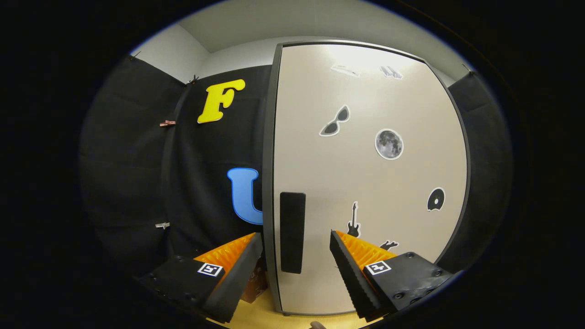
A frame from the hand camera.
[request] Depth to point 359,111, please. Report lengths in centimetres.
[reply] ~17.7 cm
[request] From this vantage point, how far off is point 311,68? Report lengths in centimetres.
[reply] ~19.9 cm
[request] What depth does the camera see point 176,136 at? Report lengths in centimetres.
[reply] ~67.7 cm
[request] i need the depth for point 221,250
Report lengths in centimetres.
[reply] ~9.3 cm
[request] Give the depth of point 194,144 relative to the camera. Report lengths in centimetres.
[reply] ~67.7 cm
[request] Taking depth into account, what's the distance between point 194,144 and point 275,124? Report lengths in centimetres.
[reply] ~71.7 cm
[request] Calculate the distance from point 221,250 to point 176,136. Report lengths in centimetres.
[reply] ~94.0 cm
[request] Depth estimate for point 275,124, please. Report lengths in centimetres.
[reply] ~20.3 cm
